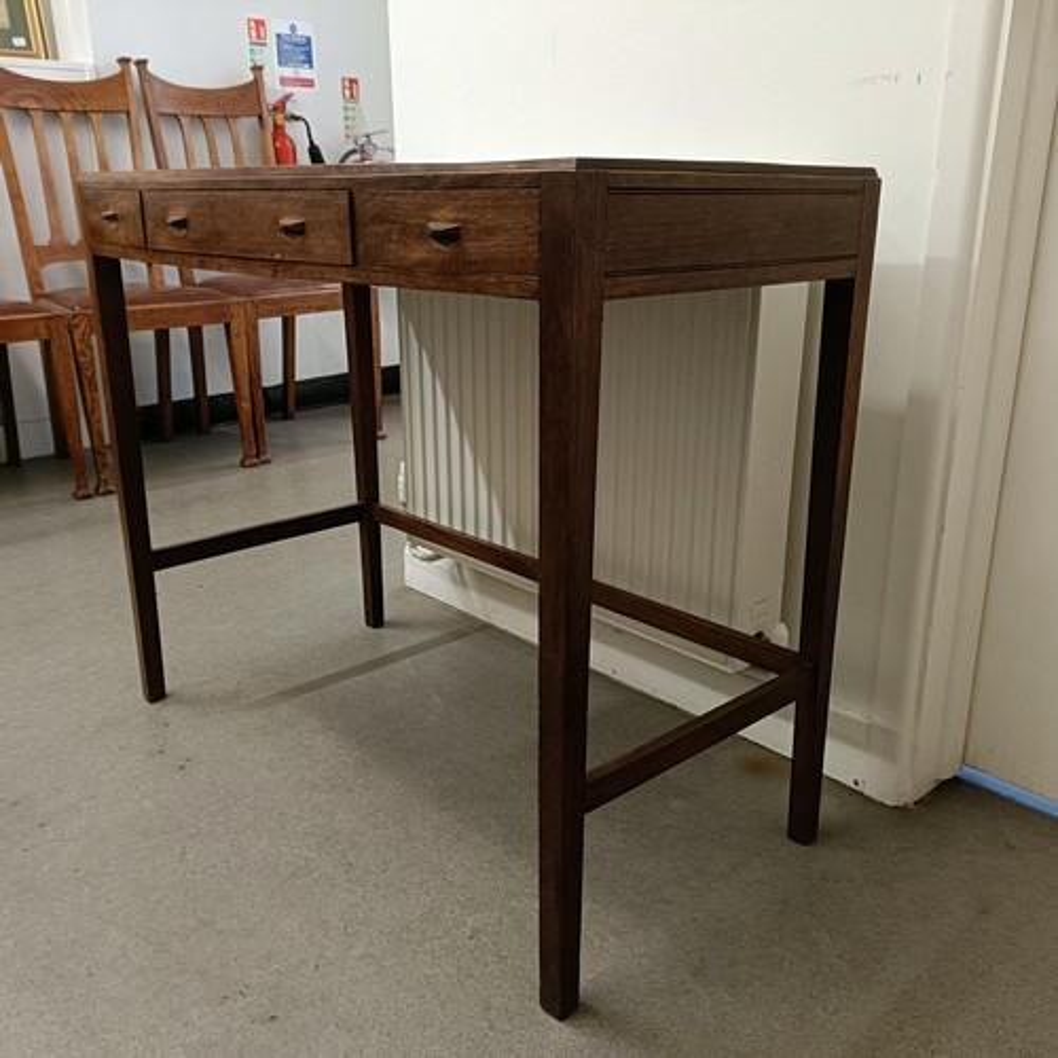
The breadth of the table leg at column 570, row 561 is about 0.05 m.
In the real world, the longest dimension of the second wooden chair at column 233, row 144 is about 0.97 m.
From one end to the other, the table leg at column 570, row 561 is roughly 0.86 m.
